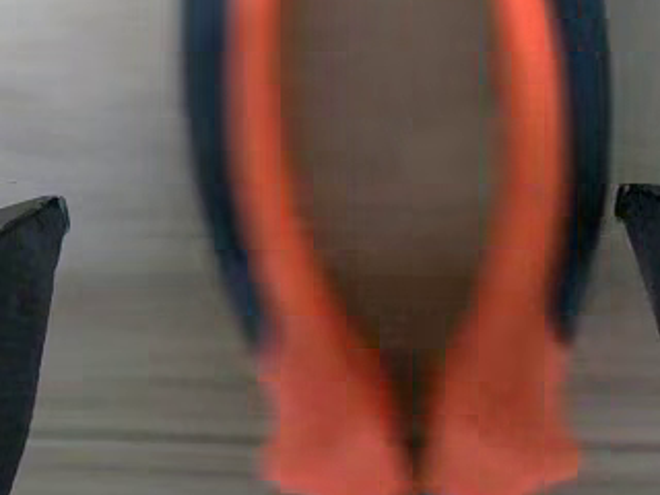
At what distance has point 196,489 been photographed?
0.148 meters

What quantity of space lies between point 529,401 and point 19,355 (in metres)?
0.068

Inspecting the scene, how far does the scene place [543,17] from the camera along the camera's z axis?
9.9 centimetres

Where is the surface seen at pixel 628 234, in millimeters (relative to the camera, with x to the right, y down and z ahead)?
(40, -2, 112)

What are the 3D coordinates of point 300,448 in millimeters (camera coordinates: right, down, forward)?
(-4, 29, 122)

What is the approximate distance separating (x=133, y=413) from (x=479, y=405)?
0.202 ft

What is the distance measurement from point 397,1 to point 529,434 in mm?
63

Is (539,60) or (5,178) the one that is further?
(5,178)

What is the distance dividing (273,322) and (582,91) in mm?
51

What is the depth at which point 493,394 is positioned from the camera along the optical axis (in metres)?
0.116

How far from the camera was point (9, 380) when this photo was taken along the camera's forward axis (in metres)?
0.083

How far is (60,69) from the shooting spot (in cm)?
12.5

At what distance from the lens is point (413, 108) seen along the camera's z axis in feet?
0.384

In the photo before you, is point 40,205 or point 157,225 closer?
point 40,205

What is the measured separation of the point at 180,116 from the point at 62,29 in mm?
23

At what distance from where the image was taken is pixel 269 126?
10.7 cm

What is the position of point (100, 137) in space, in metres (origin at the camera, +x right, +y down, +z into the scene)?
(-0.037, -0.017, 0.127)

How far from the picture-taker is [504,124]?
11.6 cm

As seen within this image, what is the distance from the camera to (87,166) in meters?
0.128

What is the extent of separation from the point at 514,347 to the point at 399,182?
28 mm

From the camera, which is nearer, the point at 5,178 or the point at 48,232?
the point at 48,232
